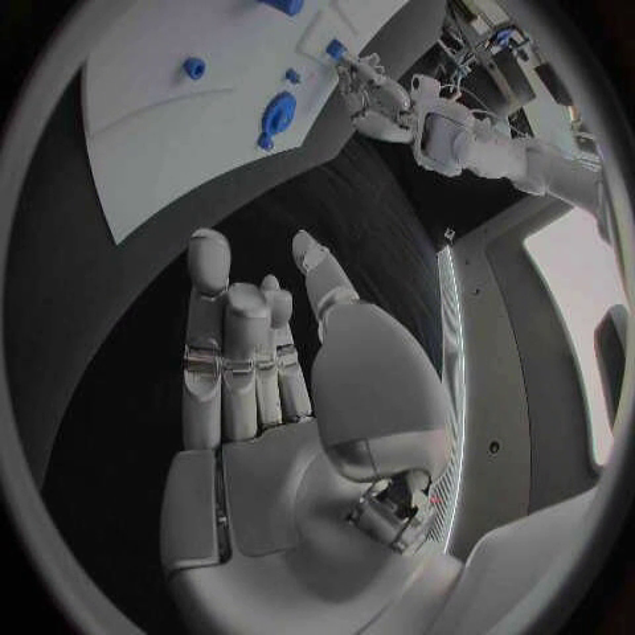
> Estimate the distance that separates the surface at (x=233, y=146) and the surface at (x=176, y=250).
I'd say 18cm.
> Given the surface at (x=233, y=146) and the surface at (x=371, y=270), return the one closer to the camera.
The surface at (x=233, y=146), by the look of it.
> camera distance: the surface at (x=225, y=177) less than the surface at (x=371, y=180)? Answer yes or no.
Yes
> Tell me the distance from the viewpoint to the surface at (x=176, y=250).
Roughly 26cm.
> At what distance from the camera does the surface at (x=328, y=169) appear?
It's roughly 133cm from the lens.
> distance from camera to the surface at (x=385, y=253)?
It's 145cm away.
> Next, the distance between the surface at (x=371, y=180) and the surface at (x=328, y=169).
Just about 65cm.
